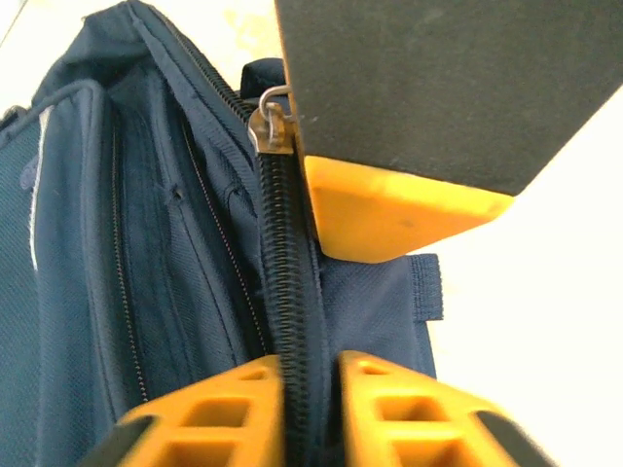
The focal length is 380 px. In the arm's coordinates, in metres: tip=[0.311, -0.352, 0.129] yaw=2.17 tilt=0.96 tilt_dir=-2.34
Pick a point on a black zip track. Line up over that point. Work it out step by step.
Black zip track: at (287, 264)
Spot straight below the gripper: (315, 375)
Error right in the picture ≈ -0.001 m
Error up in the picture ≈ 0.021 m
Picture right, in the arm's axes = (cos(yaw), sin(yaw)) = (cos(2.17), sin(2.17)) = (-0.564, 0.826)
Picture up, in the arm's axes = (-sin(yaw), cos(yaw)) = (-0.826, -0.564)
Move = error right × picture right + error up × picture up = -0.001 × (-0.564, 0.826) + 0.021 × (-0.826, -0.564) = (-0.017, -0.013) m
New position = tip + move = (0.311, -0.352) + (-0.017, -0.013) = (0.294, -0.365) m
Distance to move = √((-0.017)² + (-0.013)²) = 0.021 m
Lined up before the move (within 0.02 m)? 0.021 ≥ 0.02, so no
